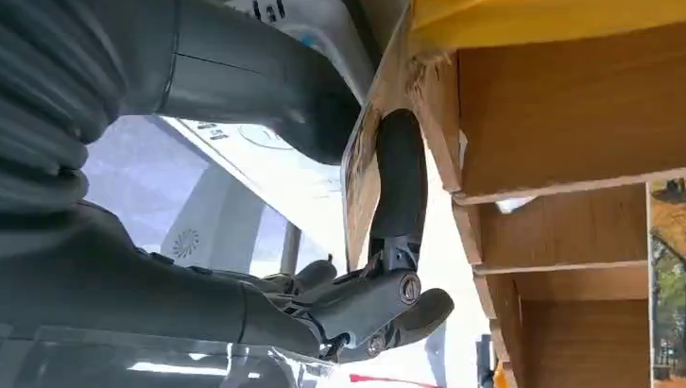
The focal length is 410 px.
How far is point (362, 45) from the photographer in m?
0.132

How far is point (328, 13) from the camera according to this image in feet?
0.395

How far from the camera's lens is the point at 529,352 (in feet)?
0.575

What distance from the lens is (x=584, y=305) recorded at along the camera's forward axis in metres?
0.175

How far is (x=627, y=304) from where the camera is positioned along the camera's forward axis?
16.8cm

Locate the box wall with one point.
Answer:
(551, 106)

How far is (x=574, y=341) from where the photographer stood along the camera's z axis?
170 mm

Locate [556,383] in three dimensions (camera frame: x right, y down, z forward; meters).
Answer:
(0.091, 0.081, 0.166)

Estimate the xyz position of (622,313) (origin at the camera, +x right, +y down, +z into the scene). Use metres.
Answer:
(0.121, 0.052, 0.167)

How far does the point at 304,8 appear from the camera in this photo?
0.119 m

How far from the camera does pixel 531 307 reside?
0.604 ft
